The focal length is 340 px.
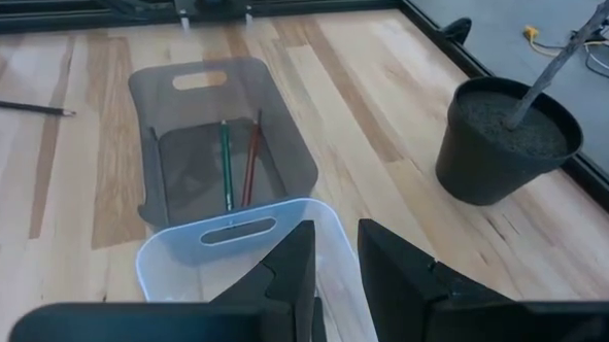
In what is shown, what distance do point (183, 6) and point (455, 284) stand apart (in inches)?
24.34

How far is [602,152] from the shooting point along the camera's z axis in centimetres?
182.1

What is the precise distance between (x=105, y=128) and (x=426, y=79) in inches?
17.97

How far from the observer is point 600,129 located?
1.96 metres

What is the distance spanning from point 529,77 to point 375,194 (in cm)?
241.3

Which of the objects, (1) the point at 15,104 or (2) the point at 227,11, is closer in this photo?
(1) the point at 15,104

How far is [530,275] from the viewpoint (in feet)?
1.05

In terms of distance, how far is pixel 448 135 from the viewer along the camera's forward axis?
348 millimetres

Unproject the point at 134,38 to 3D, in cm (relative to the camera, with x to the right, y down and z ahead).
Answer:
(-26.8, -20.8, 52.5)

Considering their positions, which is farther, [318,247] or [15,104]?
[15,104]

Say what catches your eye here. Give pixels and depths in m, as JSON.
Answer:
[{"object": "stick", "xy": [27, 107], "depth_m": 0.402}]

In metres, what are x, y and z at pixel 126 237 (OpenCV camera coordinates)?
(-0.166, 0.062, 0.309)

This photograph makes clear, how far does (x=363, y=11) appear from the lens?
0.66 metres

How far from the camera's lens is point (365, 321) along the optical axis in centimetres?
28.0

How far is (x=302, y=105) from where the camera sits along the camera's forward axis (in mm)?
457

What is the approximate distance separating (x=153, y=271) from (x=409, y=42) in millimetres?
555

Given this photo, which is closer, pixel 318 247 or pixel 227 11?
pixel 318 247

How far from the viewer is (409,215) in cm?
35.4
